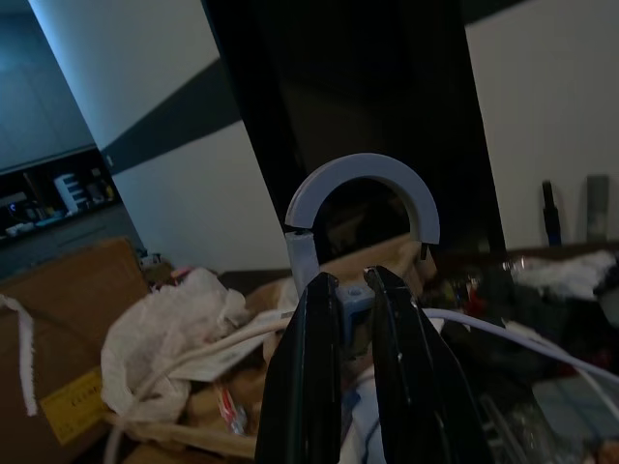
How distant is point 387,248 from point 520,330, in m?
It comes to 0.198 m.
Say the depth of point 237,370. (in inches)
Depth: 15.2 in.
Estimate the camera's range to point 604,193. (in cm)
Its depth is about 71.8 cm.
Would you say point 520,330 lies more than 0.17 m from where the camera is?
yes
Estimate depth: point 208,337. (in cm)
The depth is 48.7 cm.
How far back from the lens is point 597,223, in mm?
740 mm, roughly.
